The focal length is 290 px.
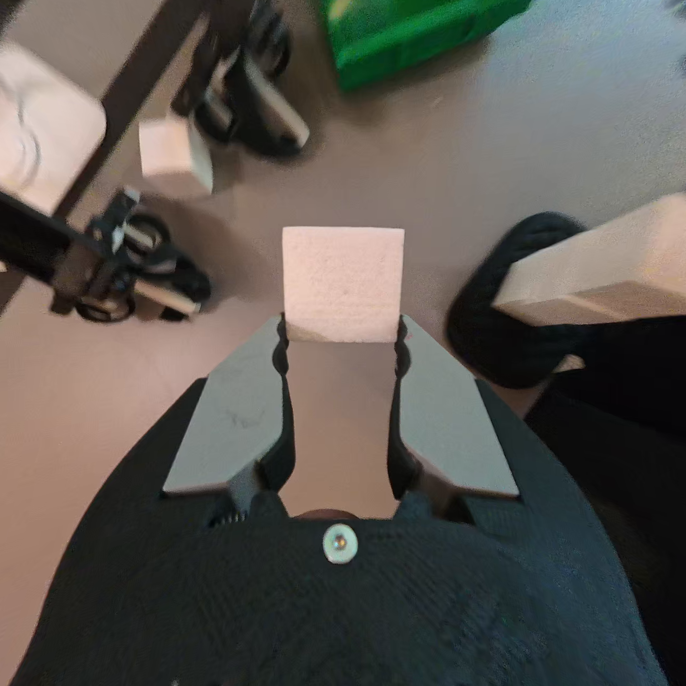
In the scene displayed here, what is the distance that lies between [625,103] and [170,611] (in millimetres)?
526

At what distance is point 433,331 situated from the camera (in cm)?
32.3

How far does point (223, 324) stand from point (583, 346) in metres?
0.407

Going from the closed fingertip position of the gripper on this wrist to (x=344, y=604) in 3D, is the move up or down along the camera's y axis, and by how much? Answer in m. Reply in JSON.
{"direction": "down", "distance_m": 0.054}

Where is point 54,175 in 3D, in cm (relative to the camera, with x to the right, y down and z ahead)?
(-33.9, -19.7, 33.8)

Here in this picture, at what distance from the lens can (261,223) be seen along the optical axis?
331 mm

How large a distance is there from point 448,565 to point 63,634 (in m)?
0.060

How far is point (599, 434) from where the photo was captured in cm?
26.2

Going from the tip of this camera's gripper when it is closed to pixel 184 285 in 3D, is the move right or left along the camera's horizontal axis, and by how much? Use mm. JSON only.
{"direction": "left", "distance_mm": 170}

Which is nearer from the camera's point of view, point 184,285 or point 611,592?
point 611,592

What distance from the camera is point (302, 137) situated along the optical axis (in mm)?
310

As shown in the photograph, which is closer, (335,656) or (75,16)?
(335,656)

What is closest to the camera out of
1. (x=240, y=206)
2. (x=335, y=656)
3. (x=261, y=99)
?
(x=335, y=656)

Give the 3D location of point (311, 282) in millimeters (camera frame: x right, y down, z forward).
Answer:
(-13, -26, 122)

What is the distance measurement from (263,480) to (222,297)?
302 millimetres

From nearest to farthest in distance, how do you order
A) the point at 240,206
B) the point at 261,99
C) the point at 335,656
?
the point at 335,656 → the point at 261,99 → the point at 240,206

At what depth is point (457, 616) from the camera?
0.138 feet

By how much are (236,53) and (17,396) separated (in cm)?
43.3

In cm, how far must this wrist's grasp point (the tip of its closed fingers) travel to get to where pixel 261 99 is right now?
27.6

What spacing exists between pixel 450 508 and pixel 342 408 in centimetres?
26.5

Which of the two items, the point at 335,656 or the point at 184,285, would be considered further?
the point at 184,285

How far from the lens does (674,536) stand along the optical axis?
0.188 meters

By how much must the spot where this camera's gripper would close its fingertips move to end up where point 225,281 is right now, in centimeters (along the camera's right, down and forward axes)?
(-13.6, -5.6, 18.0)

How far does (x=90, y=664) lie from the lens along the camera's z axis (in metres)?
0.038

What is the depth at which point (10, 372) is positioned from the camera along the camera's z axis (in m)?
0.340

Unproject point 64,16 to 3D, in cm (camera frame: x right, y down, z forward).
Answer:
(-33.0, -38.7, 34.2)

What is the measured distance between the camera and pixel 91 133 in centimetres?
33.6
